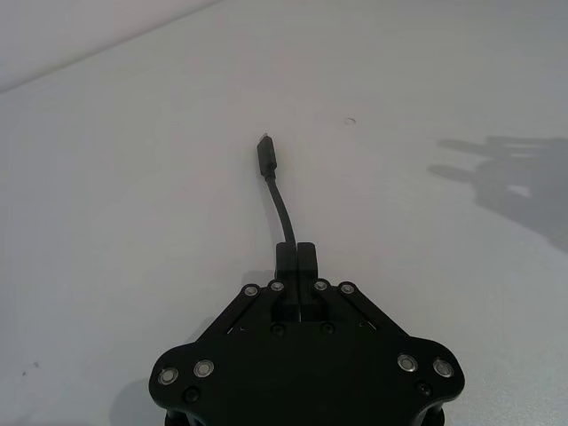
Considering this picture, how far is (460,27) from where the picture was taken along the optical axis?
37.2 cm

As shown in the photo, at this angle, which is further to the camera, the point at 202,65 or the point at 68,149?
the point at 202,65

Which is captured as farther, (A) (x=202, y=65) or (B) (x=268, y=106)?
(A) (x=202, y=65)

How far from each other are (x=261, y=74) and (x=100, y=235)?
0.680 ft

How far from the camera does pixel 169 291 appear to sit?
0.186 meters

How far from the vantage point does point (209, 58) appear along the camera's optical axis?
1.165ft

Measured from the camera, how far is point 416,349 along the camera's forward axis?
10.8 cm

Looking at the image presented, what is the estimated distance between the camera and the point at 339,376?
0.326 feet

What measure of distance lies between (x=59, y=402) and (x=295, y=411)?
123 mm

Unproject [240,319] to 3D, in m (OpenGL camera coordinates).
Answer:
(-0.017, -0.041, -0.137)

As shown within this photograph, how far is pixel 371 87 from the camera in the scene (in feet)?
0.991

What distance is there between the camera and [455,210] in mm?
208

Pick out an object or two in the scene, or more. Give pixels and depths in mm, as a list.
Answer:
- plug (267,154): 228 mm

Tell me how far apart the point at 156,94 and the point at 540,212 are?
1.011ft

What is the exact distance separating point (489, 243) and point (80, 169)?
0.897 feet

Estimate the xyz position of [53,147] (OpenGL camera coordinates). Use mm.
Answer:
(-178, 52, -269)

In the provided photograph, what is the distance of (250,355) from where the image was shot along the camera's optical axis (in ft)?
0.349

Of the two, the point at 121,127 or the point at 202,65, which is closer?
the point at 121,127
